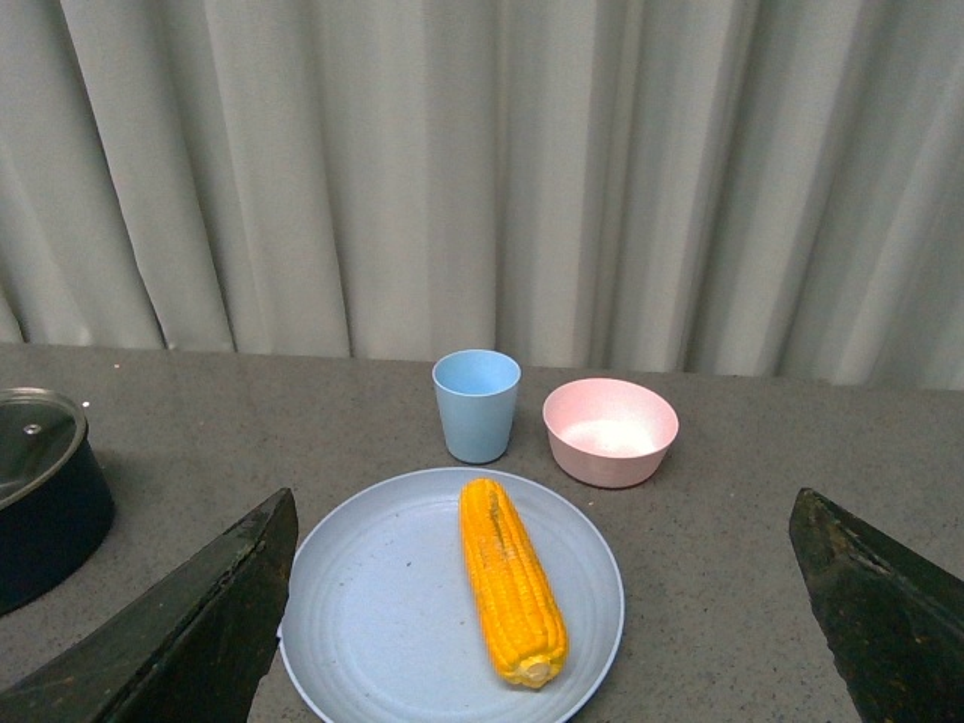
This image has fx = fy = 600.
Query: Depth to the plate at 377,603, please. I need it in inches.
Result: Maybe 16.4 in.
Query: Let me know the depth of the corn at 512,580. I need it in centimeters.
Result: It's about 37.3 cm away.
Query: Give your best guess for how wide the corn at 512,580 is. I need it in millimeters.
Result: About 47 mm.
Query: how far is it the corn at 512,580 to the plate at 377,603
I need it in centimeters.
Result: Somewhere around 10.6 cm.
